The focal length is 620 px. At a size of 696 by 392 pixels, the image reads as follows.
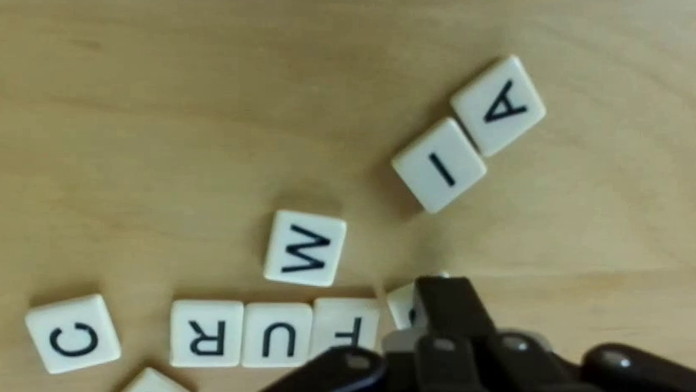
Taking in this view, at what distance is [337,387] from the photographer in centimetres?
10.9

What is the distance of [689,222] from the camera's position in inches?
7.27

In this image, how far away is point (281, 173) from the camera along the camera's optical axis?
15.3cm

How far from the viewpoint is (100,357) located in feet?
0.513

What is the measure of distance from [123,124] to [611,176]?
0.422ft

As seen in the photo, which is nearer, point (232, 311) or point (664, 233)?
point (232, 311)

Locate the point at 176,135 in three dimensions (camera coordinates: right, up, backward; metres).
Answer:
(-0.040, 0.014, -0.144)

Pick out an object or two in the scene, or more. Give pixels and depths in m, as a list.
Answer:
- white letter tile (399,305): 0.172 m

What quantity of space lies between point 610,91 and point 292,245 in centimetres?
9.1

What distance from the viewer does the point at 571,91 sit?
0.161 metres

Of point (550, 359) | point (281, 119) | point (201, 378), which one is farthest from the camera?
point (201, 378)

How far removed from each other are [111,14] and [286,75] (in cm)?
3.9

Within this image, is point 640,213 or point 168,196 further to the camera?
point 640,213

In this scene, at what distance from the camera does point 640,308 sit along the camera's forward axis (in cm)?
19.3

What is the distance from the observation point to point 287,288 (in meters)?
0.164

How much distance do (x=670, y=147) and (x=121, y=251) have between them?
149mm

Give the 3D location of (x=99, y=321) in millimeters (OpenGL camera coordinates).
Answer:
(-63, -32, -153)

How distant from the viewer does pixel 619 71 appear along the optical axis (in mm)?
162
